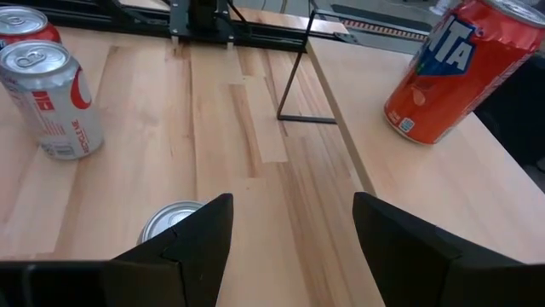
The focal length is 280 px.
Please say whether the red can seen at (25, 25) lies to the right of the robot's hand. Reply YES or NO.
NO
Please say whether the silver can seen at (179, 210) lies to the right of the robot's hand. Reply YES or NO.
NO
Please report the up or down distance, in the wrist camera image, between the gripper's pointing line and the silver can seen at (179, 210). Answer in mm. Digits only. Positive means down.
51
if the hand moves 110 millimeters straight ahead, does it still fall short of the silver can seen at (179, 210)
Reply YES or NO.
NO
